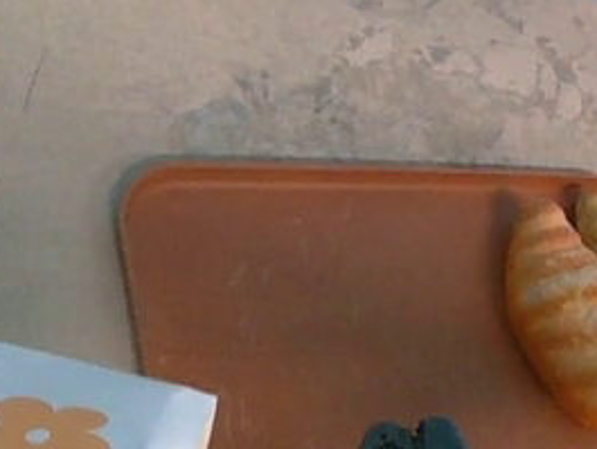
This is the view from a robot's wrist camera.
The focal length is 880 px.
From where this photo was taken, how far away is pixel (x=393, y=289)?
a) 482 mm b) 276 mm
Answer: a
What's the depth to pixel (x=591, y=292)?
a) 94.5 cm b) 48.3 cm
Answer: b
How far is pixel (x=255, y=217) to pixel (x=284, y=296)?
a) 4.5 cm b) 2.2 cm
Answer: a
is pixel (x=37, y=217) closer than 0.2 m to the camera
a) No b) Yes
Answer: a
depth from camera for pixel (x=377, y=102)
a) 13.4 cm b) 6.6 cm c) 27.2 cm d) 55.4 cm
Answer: d
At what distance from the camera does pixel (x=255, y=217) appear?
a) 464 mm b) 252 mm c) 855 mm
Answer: a
